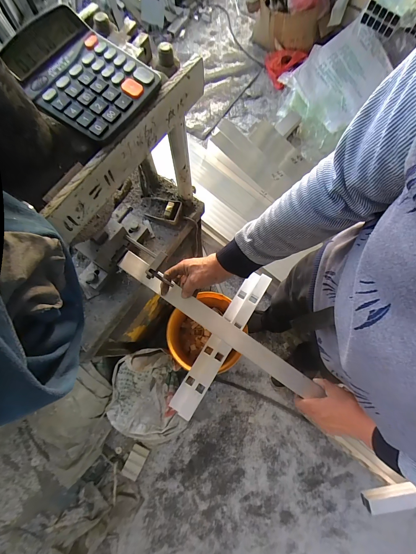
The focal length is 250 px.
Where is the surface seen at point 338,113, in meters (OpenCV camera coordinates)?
(0.770, -0.961, 1.495)

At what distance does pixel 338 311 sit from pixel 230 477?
3.607 feet

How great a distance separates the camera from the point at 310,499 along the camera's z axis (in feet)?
3.396

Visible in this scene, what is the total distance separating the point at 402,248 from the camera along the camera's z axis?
0.194 meters

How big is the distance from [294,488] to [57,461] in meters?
0.954

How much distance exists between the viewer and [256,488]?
1.057 m

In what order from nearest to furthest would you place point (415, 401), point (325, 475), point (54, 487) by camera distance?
point (415, 401), point (54, 487), point (325, 475)

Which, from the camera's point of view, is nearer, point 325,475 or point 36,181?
point 36,181

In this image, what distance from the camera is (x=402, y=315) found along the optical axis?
215mm

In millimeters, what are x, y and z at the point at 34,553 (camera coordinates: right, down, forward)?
(-667, 1067, 973)

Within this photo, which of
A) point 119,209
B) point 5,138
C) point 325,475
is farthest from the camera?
point 325,475

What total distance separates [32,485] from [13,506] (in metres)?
0.090

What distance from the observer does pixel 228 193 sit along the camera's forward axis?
1327 millimetres

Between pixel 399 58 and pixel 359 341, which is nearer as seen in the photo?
pixel 359 341

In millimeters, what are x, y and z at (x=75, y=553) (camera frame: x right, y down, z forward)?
(-510, 1067, 966)

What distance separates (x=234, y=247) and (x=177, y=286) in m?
0.157

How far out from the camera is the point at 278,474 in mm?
1067

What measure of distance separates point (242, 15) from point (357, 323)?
2529 millimetres

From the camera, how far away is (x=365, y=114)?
0.914 ft

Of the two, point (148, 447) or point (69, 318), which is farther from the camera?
point (148, 447)

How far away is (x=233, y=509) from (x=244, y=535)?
0.315 feet

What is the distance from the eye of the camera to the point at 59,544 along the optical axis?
0.978 meters

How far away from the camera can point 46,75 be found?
0.290 meters
